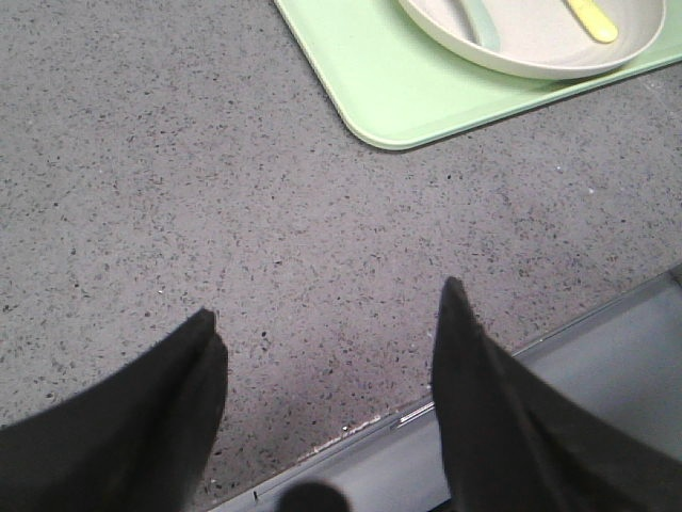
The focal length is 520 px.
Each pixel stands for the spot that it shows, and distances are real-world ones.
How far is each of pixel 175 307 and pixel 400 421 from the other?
0.129 metres

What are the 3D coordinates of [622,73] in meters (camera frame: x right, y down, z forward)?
(0.207, -0.117, 0.388)

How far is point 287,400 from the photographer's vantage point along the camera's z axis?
25.9cm

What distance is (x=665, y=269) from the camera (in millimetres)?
324

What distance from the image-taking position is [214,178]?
0.316 metres

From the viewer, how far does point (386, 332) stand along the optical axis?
28.2 centimetres

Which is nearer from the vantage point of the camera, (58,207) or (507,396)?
(507,396)

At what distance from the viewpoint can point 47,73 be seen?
1.111 ft

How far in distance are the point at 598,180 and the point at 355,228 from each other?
17.1cm

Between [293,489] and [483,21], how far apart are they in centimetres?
34.8

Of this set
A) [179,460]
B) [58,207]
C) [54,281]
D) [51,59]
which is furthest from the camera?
[51,59]

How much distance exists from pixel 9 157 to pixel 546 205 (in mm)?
326

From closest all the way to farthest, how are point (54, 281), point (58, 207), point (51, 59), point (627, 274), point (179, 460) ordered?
point (179, 460) < point (54, 281) < point (58, 207) < point (627, 274) < point (51, 59)

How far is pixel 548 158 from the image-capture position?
1.166 feet

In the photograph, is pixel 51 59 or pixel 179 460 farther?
pixel 51 59

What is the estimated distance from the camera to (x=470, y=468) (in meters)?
0.096

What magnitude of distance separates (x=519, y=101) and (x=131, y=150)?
0.262 metres

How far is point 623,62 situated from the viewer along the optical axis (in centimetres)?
36.6

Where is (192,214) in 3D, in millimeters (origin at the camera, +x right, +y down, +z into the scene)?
(-86, -10, 302)

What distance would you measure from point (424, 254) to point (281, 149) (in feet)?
0.367

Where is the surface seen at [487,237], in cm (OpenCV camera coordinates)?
(8.9, 0.3, 31.9)

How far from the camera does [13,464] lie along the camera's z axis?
0.208 ft

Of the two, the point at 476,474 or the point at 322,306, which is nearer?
the point at 476,474
